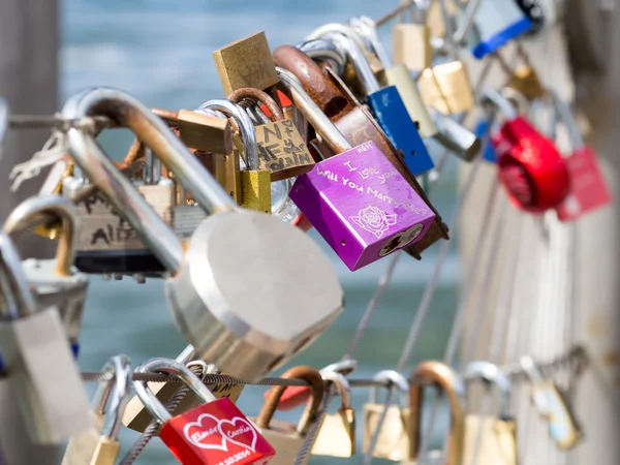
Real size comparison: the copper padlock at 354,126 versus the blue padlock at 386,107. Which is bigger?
The copper padlock
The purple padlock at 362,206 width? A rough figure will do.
2 inches
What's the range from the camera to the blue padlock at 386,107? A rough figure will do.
26 inches
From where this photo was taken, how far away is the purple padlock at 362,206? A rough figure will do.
23 inches
